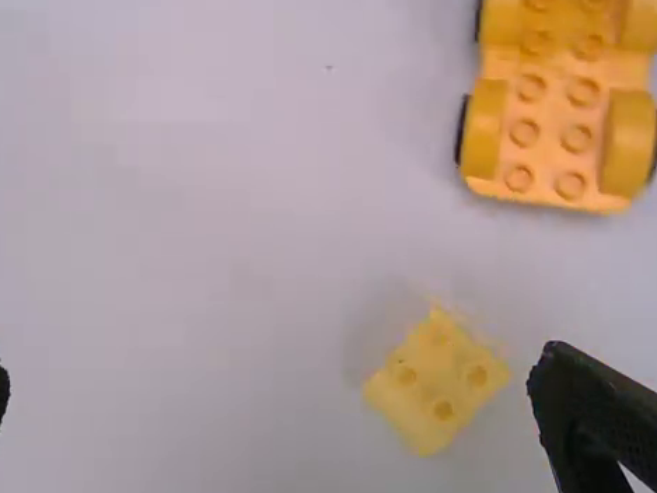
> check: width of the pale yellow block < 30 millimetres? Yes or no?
no
